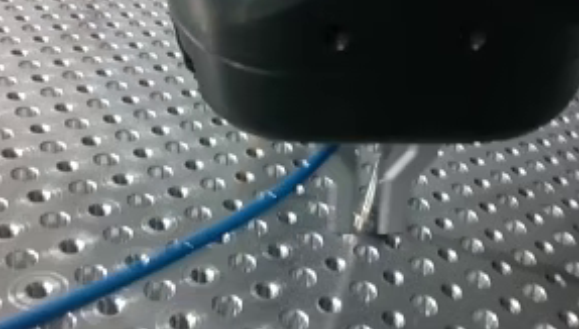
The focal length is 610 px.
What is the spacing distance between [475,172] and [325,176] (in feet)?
0.245

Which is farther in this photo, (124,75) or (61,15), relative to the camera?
(61,15)

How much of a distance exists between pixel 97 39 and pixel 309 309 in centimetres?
20.7

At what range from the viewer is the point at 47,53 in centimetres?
30.0

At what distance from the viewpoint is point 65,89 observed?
0.273 m

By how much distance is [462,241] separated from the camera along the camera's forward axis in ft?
0.753

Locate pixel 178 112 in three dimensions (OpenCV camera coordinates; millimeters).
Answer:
(-49, -23, 277)

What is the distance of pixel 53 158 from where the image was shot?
8.94 inches

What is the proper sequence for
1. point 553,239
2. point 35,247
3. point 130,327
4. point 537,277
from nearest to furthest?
point 130,327 → point 35,247 → point 537,277 → point 553,239

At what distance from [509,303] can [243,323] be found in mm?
92

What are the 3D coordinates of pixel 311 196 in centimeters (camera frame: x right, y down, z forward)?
(0.9, 1.2, 23.5)

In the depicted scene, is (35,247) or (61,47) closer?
(35,247)

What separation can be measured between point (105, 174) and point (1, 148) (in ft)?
0.127

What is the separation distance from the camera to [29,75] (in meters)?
0.278

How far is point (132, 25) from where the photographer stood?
1.170 feet

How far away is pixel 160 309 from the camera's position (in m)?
0.173

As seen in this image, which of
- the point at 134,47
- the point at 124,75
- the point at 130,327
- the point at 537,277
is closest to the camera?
the point at 130,327

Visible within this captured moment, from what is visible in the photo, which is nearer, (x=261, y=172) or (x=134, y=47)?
(x=261, y=172)

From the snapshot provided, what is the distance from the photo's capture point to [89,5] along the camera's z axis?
36.7 cm

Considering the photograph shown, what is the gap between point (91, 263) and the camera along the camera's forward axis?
0.184 meters

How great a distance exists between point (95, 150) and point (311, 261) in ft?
0.311

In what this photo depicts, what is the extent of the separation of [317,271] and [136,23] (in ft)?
0.718

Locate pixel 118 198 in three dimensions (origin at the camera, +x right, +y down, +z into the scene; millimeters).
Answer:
(-58, 12, 213)
